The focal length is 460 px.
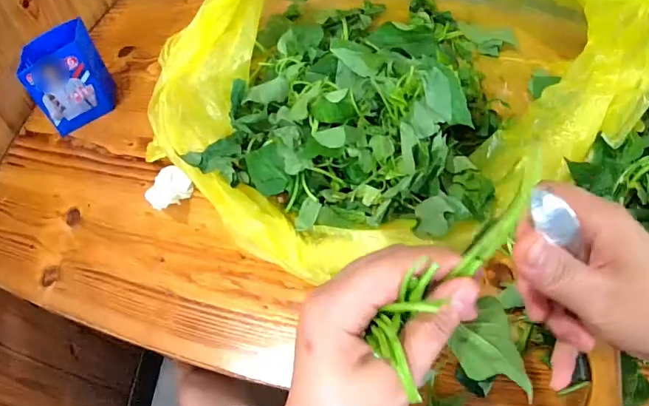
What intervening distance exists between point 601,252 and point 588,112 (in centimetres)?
23.1

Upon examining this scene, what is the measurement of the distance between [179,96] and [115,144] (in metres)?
0.160

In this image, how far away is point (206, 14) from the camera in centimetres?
45.3

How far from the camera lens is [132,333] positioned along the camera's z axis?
0.414 meters

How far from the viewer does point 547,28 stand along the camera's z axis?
553 millimetres

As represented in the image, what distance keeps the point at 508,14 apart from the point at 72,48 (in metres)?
0.591

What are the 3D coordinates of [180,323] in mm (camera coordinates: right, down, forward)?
(-141, 113, 412)

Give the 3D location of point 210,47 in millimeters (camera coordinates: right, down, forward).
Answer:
(-130, -172, 476)

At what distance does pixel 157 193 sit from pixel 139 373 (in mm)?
798

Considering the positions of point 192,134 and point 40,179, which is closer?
point 192,134

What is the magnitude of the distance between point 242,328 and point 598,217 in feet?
1.042

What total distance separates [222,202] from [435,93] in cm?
22.0

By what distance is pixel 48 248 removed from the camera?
483mm

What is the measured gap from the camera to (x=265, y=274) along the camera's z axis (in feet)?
1.405

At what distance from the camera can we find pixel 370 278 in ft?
0.662

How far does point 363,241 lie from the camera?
0.388 meters

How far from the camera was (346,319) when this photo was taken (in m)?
0.197

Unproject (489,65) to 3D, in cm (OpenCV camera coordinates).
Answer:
(20.6, -17.9, 53.6)

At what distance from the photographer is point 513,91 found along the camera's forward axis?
0.503 m

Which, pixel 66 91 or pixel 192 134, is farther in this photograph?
pixel 66 91
